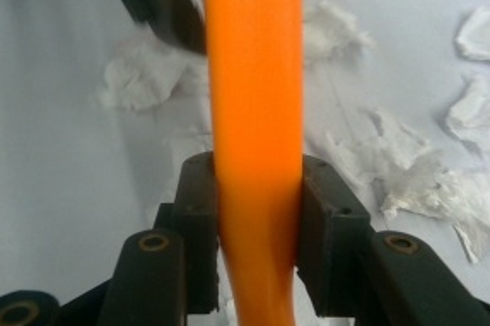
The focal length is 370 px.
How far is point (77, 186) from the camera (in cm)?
19.6
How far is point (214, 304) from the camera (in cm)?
8.0
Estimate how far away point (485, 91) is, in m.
0.216
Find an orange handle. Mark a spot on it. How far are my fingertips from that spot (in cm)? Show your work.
Where the fingertips would meet: pixel (250, 185), depth ≈ 11.2 cm
Orange handle: pixel (253, 87), depth ≈ 8.2 cm
Forward = object depth − fingertip depth = 8.2 − 11.2 = -3.0 cm
Right of the fingertips ≈ -0.2 cm
Down from the fingertips ≈ -2.3 cm
Straight-line distance = √(forward² + right² + down²) = √((-3.0)² + (-0.2)² + (-2.3)²) = 3.8 cm
